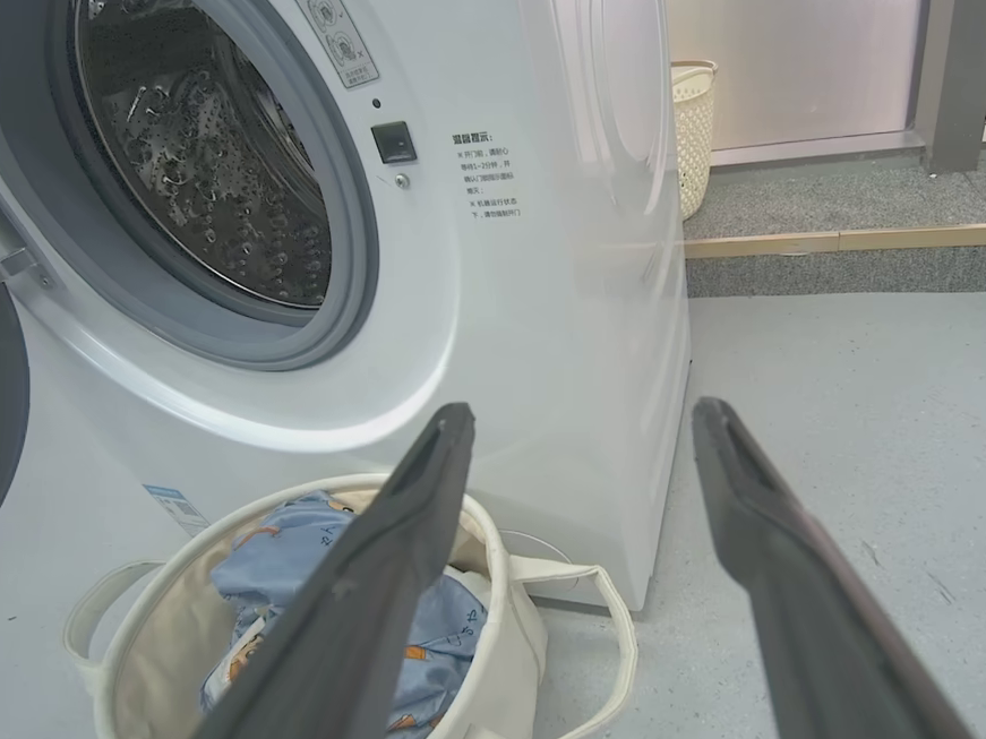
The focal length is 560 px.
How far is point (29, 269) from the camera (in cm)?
47.6
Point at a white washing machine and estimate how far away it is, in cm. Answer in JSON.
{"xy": [220, 173], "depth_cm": 56.6}
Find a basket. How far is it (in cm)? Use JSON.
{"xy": [693, 71], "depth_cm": 90.9}
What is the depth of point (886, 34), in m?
1.086
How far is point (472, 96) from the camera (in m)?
0.280
